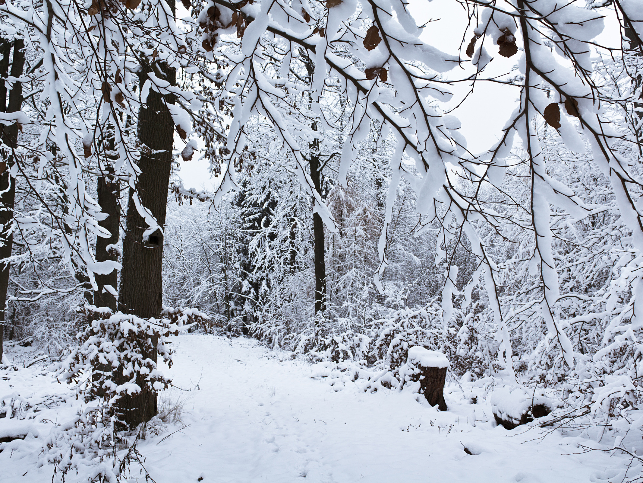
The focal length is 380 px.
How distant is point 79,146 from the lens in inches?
337

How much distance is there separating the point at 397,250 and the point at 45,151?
11.4m

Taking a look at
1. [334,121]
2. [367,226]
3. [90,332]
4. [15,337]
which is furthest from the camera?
[15,337]

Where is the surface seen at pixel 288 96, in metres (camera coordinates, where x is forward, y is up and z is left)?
(3.98, 1.50, 0.34)

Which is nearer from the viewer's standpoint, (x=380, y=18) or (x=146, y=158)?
(x=380, y=18)

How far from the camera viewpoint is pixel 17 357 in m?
12.1

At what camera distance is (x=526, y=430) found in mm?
4336

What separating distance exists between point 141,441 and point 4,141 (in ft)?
13.9

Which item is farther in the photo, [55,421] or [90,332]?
[55,421]

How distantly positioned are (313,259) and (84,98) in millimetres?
8095

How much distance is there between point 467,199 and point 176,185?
426 cm

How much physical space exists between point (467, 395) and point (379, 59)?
20.9ft

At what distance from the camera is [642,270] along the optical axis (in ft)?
10.6

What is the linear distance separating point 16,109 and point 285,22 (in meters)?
8.57

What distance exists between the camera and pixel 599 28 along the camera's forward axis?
104 cm

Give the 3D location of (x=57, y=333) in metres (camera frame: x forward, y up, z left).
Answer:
(12.93, -3.14, 9.00)

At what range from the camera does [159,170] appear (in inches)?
173

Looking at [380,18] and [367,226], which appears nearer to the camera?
[380,18]

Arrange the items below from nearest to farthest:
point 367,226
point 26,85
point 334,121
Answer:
point 334,121 < point 26,85 < point 367,226

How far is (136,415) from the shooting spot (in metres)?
4.17

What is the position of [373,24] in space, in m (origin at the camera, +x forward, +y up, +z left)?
(1.19, 0.67, -0.16)

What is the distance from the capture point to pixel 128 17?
2.22 m

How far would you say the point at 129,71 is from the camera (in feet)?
9.48
